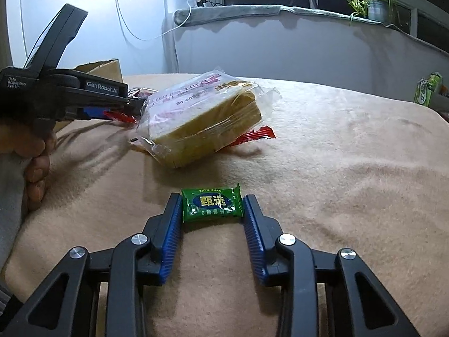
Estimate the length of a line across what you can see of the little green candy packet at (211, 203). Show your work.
Physical size ≈ 1.7 cm
Edges: (210, 188), (213, 217)
Apparent size = √((213 − 210)² + (217 − 188)²) = 29 px
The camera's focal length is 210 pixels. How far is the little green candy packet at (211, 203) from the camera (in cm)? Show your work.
Distance = focal length × physical size / apparent size = 210 × 1.7 / 29 = 12.3 cm
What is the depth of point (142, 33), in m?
0.656
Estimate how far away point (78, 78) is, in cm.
12.9
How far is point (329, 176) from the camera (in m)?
0.147
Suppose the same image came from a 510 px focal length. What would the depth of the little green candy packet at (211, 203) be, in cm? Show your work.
Distance = focal length × physical size / apparent size = 510 × 1.7 / 29 = 29.9 cm
